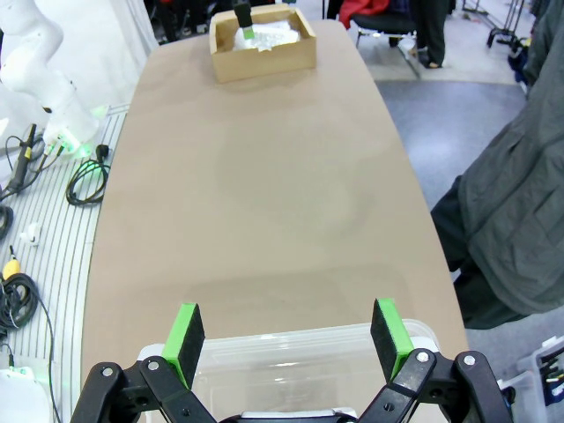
(1) How much distance separates the camera from the box seen at (x=262, y=40)? Use cm.
Solution: Roughly 66.9 cm.
(2) How much distance separates the camera from the tub seen at (x=291, y=348)? Use cm.
Solution: Roughly 34.2 cm.
(3) How much distance separates the camera from point (x=295, y=82)? Use cm.
Solution: Roughly 69.8 cm.
(4) How much distance separates the camera from point (x=527, y=139)? Use cm.
Solution: Roughly 39.2 cm.
